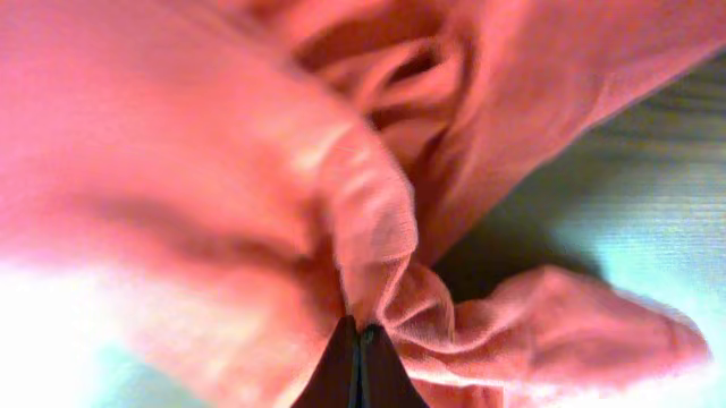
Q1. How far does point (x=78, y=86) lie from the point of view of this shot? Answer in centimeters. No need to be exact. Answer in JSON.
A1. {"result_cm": 10}

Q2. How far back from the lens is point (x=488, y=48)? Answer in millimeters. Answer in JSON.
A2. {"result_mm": 114}

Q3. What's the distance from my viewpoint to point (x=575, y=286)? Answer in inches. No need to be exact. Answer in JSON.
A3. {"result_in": 6}

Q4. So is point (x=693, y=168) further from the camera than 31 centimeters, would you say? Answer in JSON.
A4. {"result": false}

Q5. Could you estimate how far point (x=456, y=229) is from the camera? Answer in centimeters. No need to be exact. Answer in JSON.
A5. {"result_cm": 13}

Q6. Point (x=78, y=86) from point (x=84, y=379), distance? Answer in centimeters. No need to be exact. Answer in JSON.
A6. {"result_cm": 10}

